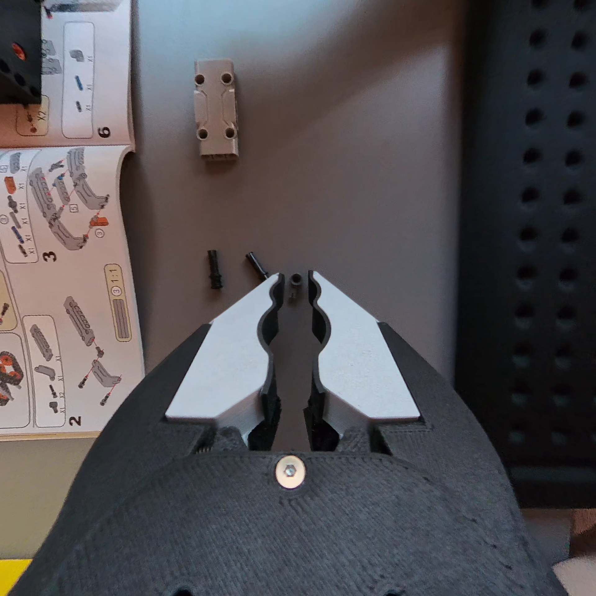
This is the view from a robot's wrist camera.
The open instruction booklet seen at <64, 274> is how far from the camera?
The open instruction booklet seen at <64, 274> sits about 146 mm away.
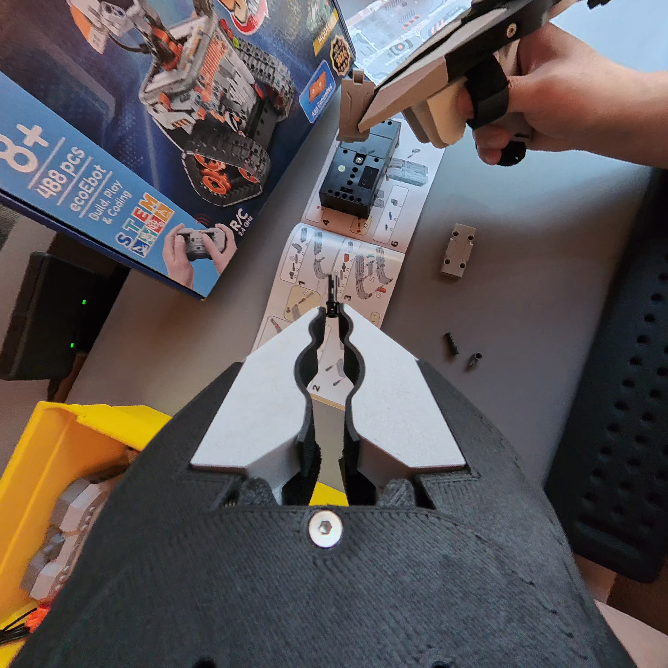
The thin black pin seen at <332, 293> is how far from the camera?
The thin black pin seen at <332, 293> sits about 148 mm away.
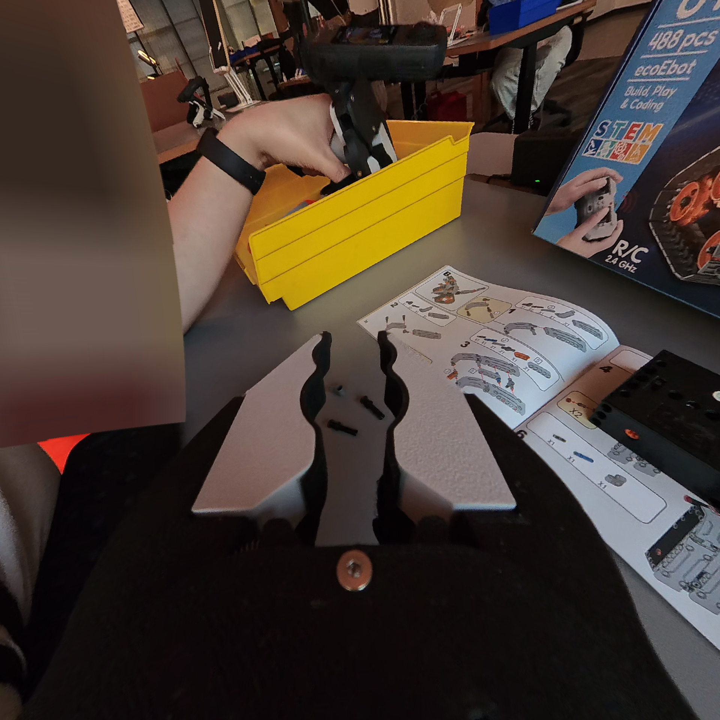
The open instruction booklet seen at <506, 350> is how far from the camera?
The open instruction booklet seen at <506, 350> sits about 225 mm away.
